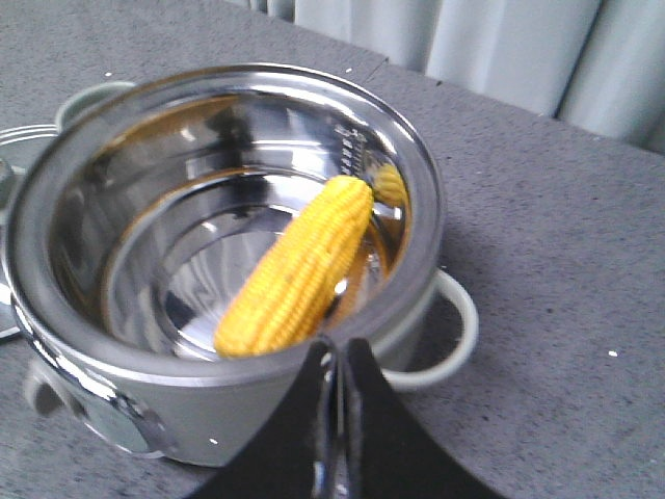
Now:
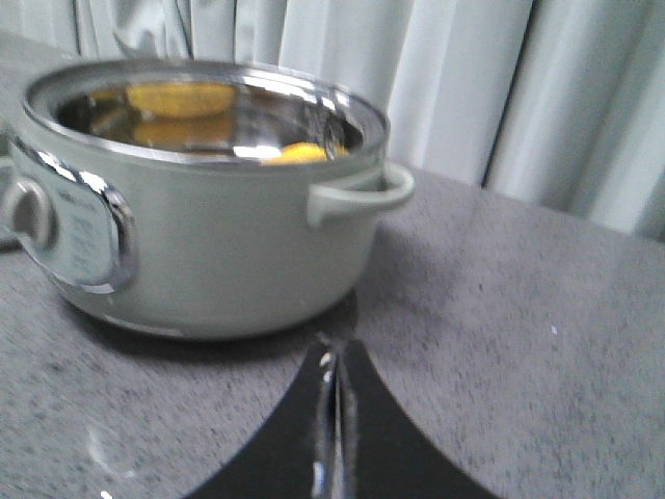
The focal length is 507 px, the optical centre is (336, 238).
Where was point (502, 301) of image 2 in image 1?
[573, 330]
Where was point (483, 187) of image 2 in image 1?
[557, 113]
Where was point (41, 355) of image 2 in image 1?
[105, 476]
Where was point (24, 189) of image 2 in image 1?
[39, 381]
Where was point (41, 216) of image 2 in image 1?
[64, 400]
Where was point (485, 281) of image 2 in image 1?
[555, 295]
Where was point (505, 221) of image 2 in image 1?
[582, 182]
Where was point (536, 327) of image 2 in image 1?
[611, 368]
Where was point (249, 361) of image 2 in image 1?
hidden
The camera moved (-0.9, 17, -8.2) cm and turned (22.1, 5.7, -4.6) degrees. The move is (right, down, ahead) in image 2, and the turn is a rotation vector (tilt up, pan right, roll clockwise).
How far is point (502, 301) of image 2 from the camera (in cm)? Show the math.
In image 1: (573, 330)
Lens distortion: small
Without the rotation = (573, 330) rotated by (-22.1, -5.7, 4.6) degrees = (530, 570)
Shift in y = 570 − 301 = 269 px
Pixels from centre = 570 − 238 = 332 px
Depth = (focal length × move down − pixels from centre × move ahead) ÷ shift = (507 × 17 − 332 × (-8.2)) ÷ 269 = (8619 − (-2722.4)) ÷ 269 = 11341.4 ÷ 269 = 42.2 cm
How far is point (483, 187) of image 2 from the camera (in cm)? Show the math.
In image 1: (557, 113)
Lens distortion: small
Without the rotation = (557, 113) rotated by (-22.1, -5.7, 4.6) degrees = (498, 328)
Shift in y = 328 − 187 = 141 px
Pixels from centre = 328 − 238 = 90 px
Depth = (focal length × move down − pixels from centre × move ahead) ÷ shift = (507 × 17 − 90 × (-8.2)) ÷ 141 = (8619 − (-738)) ÷ 141 = 9357 ÷ 141 = 66.4 cm
